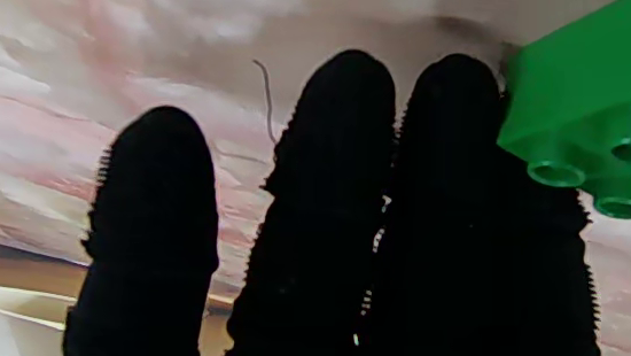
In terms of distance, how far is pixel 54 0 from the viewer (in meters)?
0.151

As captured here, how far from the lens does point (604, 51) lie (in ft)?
0.294

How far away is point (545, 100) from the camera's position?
9.9cm

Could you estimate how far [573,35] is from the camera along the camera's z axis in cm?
9.7

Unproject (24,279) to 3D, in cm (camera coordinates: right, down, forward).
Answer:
(-24.6, 8.6, 57.6)

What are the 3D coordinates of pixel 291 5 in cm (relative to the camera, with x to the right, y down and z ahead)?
(-0.4, -3.4, 12.3)

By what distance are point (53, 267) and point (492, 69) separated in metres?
0.550

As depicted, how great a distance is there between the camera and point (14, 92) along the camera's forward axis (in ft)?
0.722

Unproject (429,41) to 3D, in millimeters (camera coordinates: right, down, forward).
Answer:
(22, -26, 118)

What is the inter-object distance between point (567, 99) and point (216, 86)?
100 millimetres

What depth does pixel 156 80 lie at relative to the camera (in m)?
0.178

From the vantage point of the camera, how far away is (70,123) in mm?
232

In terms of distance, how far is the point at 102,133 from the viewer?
232 mm

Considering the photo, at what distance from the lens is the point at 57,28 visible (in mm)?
165
